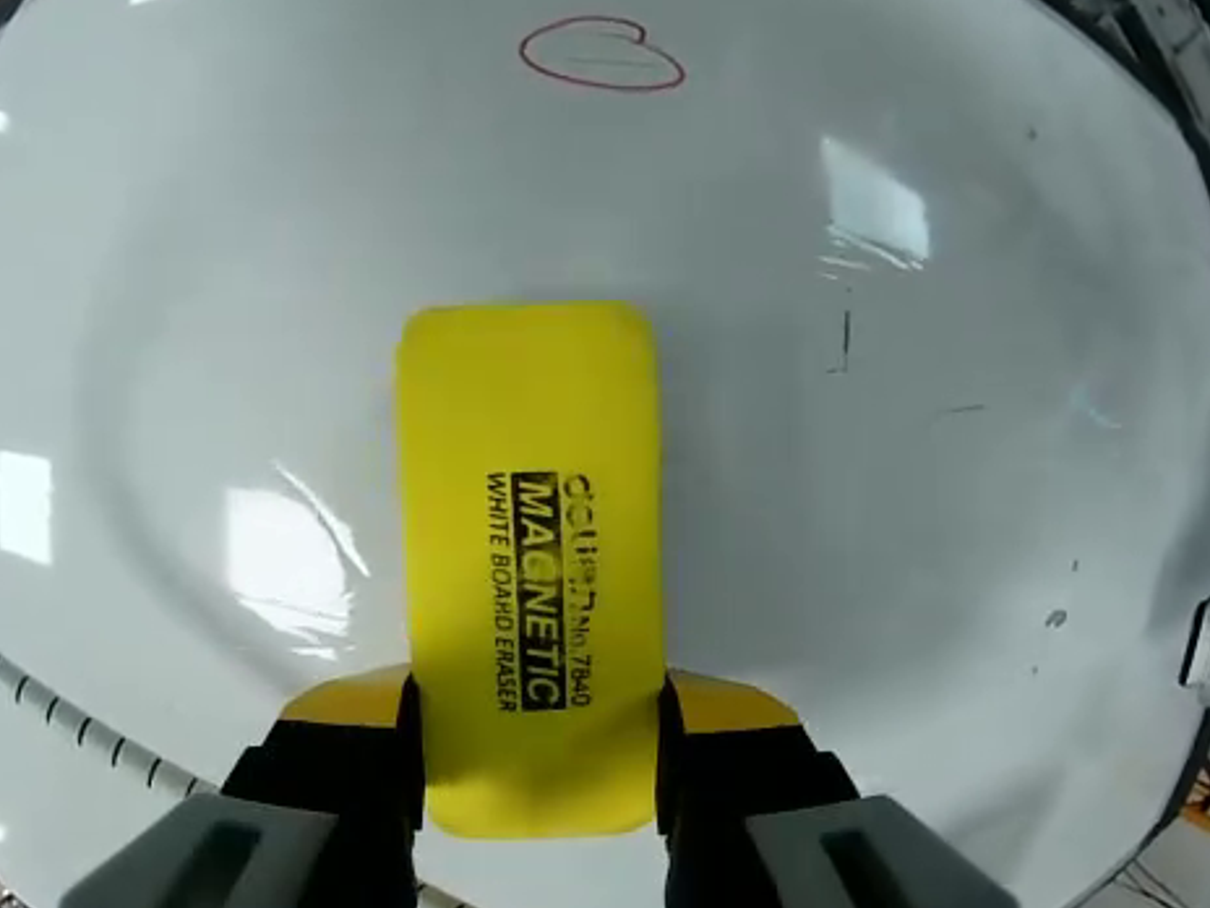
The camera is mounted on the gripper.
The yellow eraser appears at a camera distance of 9.2 cm.
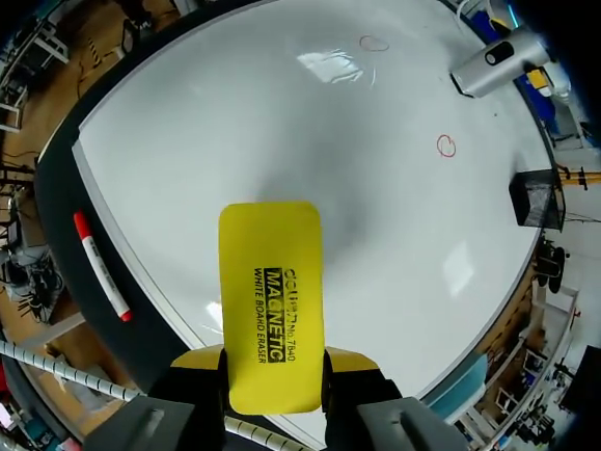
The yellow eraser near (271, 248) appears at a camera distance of 8.9 cm.
